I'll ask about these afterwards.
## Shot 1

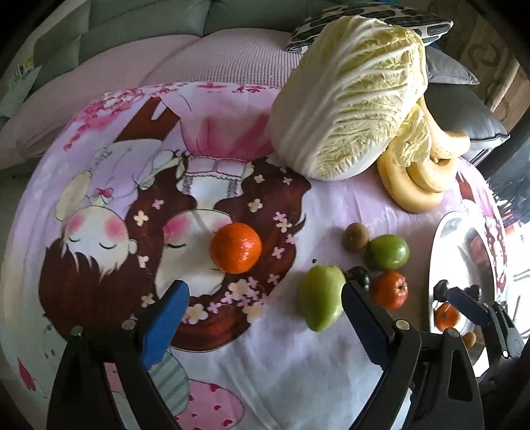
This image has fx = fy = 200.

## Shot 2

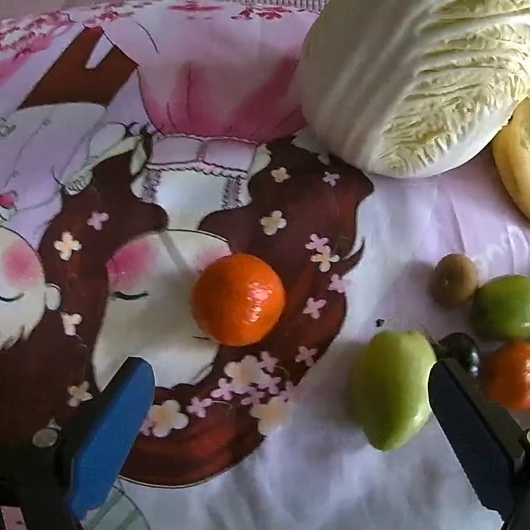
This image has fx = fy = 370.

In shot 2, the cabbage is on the right.
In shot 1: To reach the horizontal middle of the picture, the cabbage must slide left.
